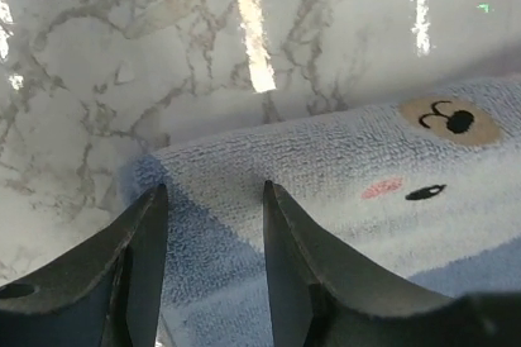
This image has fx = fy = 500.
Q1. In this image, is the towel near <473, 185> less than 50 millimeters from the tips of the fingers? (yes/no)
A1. no

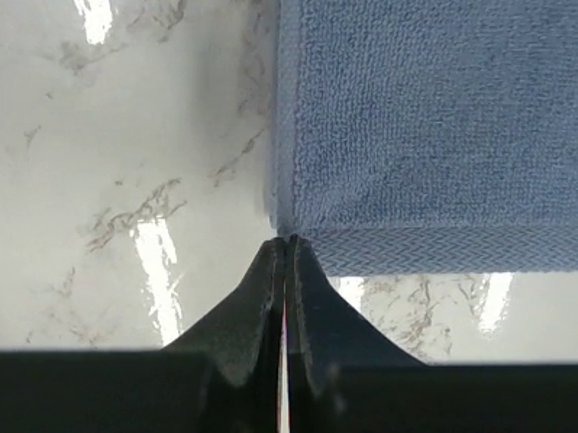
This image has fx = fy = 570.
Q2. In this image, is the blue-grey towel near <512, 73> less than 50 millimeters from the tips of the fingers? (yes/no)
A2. no

